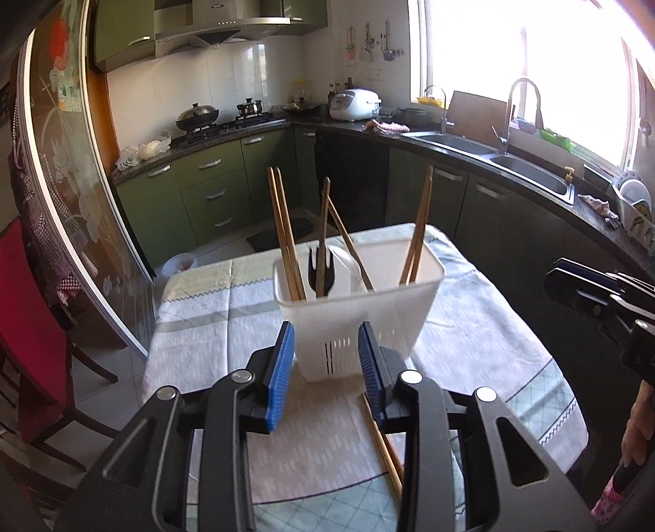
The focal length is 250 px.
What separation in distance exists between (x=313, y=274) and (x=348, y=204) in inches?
51.29

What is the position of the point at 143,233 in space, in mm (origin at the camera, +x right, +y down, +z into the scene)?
(-1192, -231, 1329)

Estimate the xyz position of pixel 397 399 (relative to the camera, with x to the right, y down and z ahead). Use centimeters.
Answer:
(2.4, 4.4, 7.4)

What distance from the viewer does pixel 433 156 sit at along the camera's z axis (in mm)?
846

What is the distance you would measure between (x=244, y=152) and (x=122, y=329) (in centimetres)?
129.1

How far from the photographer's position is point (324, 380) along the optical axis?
0.947ft

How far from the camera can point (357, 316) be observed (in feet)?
0.667

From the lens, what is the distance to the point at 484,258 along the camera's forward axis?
83.7cm

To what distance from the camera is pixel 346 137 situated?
3.919ft

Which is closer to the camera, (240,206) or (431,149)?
(431,149)

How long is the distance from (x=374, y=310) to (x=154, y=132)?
2092 mm

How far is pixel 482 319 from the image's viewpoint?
0.338m

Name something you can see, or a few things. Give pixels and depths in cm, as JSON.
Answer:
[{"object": "double sink", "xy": [511, 163], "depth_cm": 85.8}, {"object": "black fork", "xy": [329, 275], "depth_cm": 24.1}, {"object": "clothed table", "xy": [196, 327], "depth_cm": 35.6}, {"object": "white plastic utensil holder", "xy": [360, 303], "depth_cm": 19.1}]

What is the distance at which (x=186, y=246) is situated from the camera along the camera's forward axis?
1590mm

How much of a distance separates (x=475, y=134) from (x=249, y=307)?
1349mm

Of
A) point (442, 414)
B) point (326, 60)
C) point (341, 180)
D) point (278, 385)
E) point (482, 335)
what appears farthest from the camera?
point (326, 60)

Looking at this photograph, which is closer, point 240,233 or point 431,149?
point 431,149

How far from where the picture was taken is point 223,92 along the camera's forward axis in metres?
1.548
